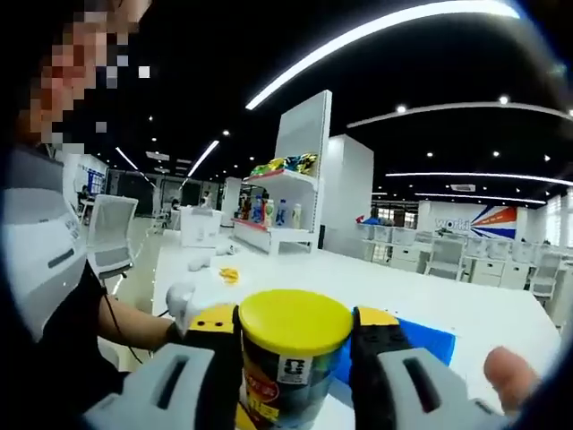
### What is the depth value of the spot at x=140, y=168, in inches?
196.7 inches

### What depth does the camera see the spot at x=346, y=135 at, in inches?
121.4 inches

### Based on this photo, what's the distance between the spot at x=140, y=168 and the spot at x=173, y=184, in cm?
155.9 centimetres

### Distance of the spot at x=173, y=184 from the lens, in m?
5.760 metres

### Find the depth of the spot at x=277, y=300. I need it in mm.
105 millimetres

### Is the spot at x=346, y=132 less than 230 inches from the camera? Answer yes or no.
Yes

